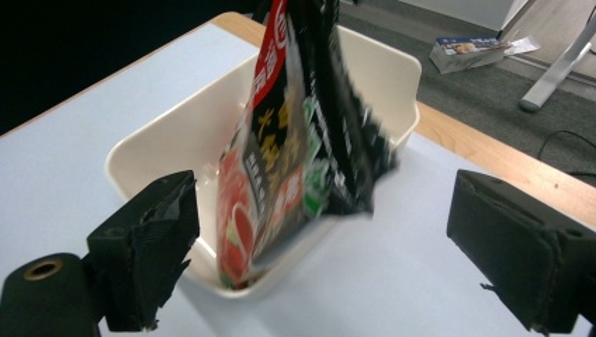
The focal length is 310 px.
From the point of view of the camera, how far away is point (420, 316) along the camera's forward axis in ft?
0.732

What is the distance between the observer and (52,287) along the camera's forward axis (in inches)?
2.15

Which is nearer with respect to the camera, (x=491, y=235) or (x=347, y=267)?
(x=491, y=235)

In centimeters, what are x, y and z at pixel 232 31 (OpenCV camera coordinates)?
(-10.3, -22.2, 48.8)

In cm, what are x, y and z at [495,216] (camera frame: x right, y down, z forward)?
(4.9, 1.2, 7.4)

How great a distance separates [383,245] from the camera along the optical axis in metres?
0.256

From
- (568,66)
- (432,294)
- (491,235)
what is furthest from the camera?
(568,66)

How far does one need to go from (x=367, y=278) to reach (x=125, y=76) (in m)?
0.415

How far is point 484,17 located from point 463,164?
144.1 cm

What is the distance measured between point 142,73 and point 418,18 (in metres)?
1.558

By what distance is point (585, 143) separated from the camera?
1060mm

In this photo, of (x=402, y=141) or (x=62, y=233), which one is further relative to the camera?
(x=62, y=233)

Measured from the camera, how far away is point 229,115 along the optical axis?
286 mm

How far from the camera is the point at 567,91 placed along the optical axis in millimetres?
1201

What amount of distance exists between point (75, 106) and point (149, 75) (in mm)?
103

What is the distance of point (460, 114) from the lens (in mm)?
1184

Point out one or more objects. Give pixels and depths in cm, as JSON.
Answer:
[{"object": "bin", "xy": [155, 152], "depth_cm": 24.9}]

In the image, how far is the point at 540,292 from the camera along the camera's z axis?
6.3 cm
